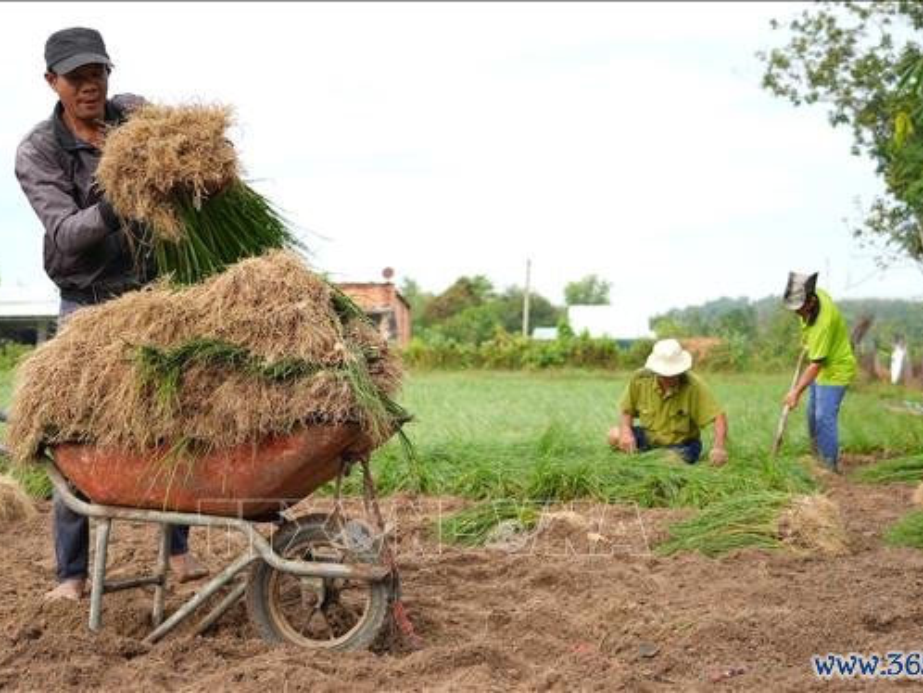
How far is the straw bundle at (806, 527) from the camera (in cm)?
498.8
